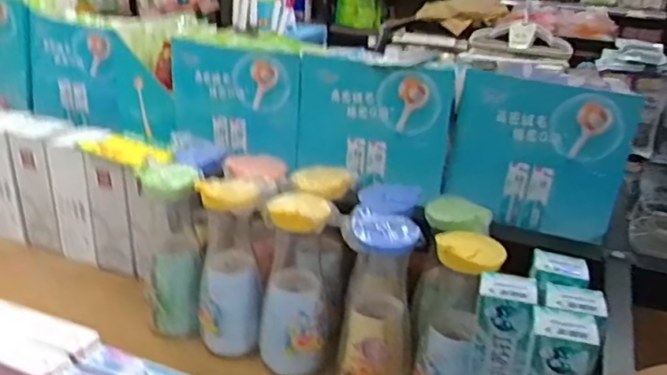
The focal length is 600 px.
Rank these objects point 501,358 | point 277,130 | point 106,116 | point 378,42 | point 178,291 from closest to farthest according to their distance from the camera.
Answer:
1. point 501,358
2. point 178,291
3. point 277,130
4. point 106,116
5. point 378,42

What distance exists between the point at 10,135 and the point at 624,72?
2.014 meters

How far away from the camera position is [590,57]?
2537 millimetres

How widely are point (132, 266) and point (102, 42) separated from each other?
377 millimetres

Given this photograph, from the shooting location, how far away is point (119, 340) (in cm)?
90.2

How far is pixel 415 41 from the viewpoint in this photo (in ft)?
8.703

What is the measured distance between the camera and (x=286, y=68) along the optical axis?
0.871 meters

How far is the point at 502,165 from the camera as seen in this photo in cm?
82.3

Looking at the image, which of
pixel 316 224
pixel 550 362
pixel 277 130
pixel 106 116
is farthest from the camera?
pixel 106 116

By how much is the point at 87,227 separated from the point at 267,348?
0.407 meters

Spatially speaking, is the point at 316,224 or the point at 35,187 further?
the point at 35,187

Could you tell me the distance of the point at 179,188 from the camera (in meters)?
0.743

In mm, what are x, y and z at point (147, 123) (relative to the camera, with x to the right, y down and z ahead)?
(-309, -107, 1001)

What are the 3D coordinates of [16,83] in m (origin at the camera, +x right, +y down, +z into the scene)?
(-0.602, -0.198, 1.141)

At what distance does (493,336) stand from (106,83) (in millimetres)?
781

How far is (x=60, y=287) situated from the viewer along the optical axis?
3.254 ft

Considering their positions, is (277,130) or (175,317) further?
(277,130)

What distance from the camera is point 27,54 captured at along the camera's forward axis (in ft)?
3.624

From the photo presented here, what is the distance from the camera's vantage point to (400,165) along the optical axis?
0.857m

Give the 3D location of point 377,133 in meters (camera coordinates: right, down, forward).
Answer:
(0.062, -0.076, 0.852)

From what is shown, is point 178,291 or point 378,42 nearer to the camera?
point 178,291

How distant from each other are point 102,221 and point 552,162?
68.3cm

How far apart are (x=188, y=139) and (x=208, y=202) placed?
0.503ft
